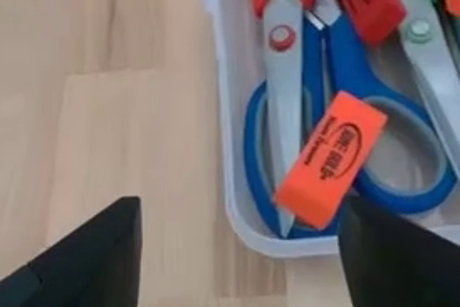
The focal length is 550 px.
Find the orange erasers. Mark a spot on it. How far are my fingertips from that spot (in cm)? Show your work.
Where the fingertips would meet: at (239, 217), depth ≈ 10.9 cm
Orange erasers: at (329, 160), depth ≈ 18.9 cm
Forward = object depth − fingertip depth = 18.9 − 10.9 = 8.0 cm
Right of the fingertips ≈ 3.9 cm
Down from the fingertips ≈ -0.6 cm
Straight-line distance = √(forward² + right² + down²) = √(8.0² + 3.9² + (-0.6)²) = 8.9 cm
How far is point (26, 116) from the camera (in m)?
0.244
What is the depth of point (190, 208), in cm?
21.3
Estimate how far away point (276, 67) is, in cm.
21.4
